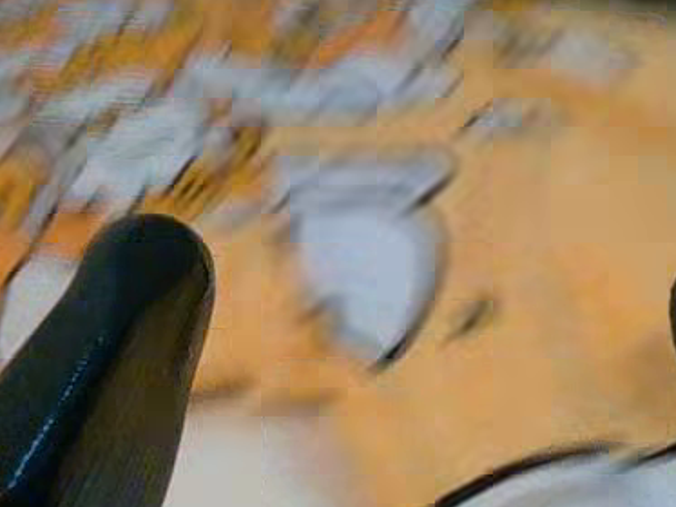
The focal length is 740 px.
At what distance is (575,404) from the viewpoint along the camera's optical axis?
0.32m

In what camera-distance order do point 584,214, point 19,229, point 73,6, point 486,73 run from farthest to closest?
point 73,6 → point 486,73 → point 19,229 → point 584,214

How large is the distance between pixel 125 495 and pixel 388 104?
59.9 centimetres

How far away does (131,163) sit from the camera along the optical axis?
1.965ft

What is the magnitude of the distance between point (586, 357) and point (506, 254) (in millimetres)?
67

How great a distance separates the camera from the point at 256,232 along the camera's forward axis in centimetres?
41.3

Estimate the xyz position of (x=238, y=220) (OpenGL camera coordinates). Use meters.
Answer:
(-0.061, 0.021, -0.465)

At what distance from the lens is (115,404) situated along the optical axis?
0.07 metres

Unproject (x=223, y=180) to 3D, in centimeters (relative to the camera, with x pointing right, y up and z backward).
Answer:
(-8.5, 5.5, -56.1)

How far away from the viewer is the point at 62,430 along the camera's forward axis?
6.4cm

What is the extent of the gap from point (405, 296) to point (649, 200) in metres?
0.15

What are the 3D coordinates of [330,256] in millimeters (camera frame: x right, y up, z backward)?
(-3, -1, -389)

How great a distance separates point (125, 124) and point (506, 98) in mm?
341

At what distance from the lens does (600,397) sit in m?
0.32

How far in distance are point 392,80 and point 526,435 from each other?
459mm

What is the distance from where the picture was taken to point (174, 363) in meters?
0.09

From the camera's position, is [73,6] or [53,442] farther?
[73,6]

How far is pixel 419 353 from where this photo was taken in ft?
1.11

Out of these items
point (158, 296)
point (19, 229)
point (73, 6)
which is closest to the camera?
point (158, 296)

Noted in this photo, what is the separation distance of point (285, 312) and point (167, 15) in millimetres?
708

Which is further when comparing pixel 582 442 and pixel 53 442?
pixel 582 442

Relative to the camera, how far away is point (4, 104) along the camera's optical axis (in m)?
0.75

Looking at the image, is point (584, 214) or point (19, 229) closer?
point (584, 214)
